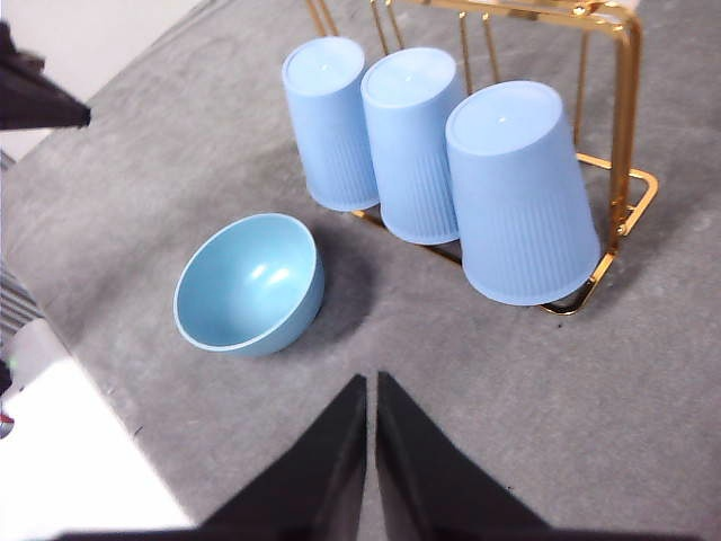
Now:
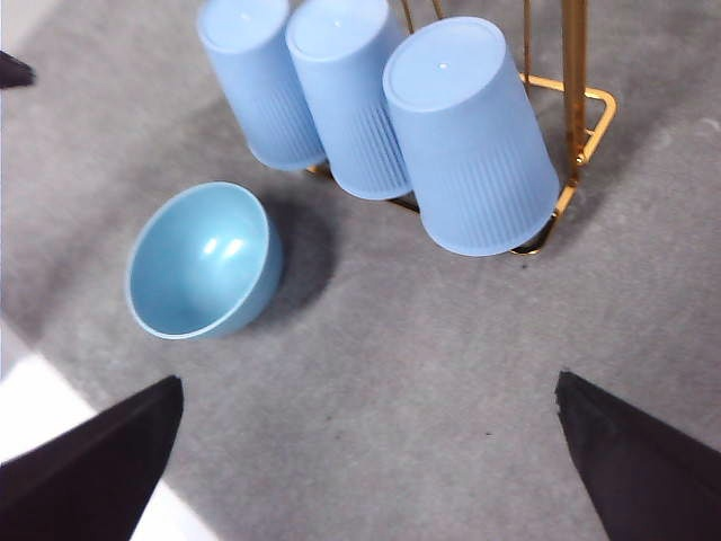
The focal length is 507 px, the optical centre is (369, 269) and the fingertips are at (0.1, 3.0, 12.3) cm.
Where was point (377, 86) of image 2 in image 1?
[438, 135]
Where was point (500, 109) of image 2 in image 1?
[551, 161]
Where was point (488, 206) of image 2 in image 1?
[531, 255]
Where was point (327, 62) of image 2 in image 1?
[396, 109]
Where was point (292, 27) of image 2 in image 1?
[367, 77]
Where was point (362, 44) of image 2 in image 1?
[429, 97]
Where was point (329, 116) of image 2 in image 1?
[389, 160]
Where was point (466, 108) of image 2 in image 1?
[520, 156]
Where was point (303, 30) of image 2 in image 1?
[377, 81]
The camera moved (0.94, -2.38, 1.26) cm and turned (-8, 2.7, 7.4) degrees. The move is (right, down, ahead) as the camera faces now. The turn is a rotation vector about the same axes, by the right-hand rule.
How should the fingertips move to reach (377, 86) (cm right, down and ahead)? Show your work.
In image 1: (438, 135)
Lens distortion: small
Without the rotation = (438, 135) rotated by (8, -2.7, -7.4) degrees = (393, 50)
Shift in y = 50 − 86 = -36 px
Pixels from centre = 50 − 269 = -219 px
Depth = (focal length × move down − pixels from centre × move ahead) / shift = (507 × (-2.38) − (-219) × 1.26) / (-36) = (-1206.66 − (-275.94)) / (-36) = -930.72 / (-36) = 25.9 cm
Right of the camera = (x − centre x) × depth / focal length = (377 − 369) × 25.9 / 507 = 0.4 cm
Down from the camera = (y − centre y) × depth / focal length = (86 − 269) × 25.9 / 507 = -9.3 cm
Offset = (right, down, depth) − fingertips = (0.4, -9.3, 25.9) − (0.1, 3.0, 12.3) = (0.3, -12.3, 13.6) cm
Between the fingers? no
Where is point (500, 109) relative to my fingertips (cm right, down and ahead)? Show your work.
In image 1: (551, 161)
Lens distortion: small
Without the rotation = (551, 161) rotated by (8, -2.7, -7.4) degrees = (511, 65)
Shift in y = 65 − 109 = -44 px
Pixels from centre = 65 − 269 = -204 px
Depth = (focal length × move down − pixels from centre × move ahead) / shift = (507 × (-2.38) − (-204) × 1.26) / (-44) = (-1206.66 − (-257.04)) / (-44) = -949.62 / (-44) = 21.6 cm
Right of the camera = (x − centre x) × depth / focal length = (500 − 369) × 21.6 / 507 = 5.6 cm
Down from the camera = (y − centre y) × depth / focal length = (109 − 269) × 21.6 / 507 = -6.8 cm
Offset = (right, down, depth) − fingertips = (5.6, -6.8, 21.6) − (0.1, 3.0, 12.3) = (5.5, -9.8, 9.3) cm
Between the fingers? no
